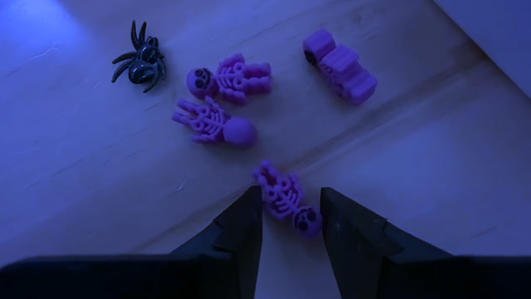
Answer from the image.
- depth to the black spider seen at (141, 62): 12 cm
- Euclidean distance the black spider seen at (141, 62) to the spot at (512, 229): 17 cm
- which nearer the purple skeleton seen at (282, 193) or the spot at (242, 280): the spot at (242, 280)
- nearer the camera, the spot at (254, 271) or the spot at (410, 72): the spot at (254, 271)
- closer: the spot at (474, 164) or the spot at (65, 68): the spot at (474, 164)
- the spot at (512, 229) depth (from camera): 10 cm
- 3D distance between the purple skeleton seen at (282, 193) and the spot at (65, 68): 12 cm
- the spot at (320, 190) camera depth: 11 cm
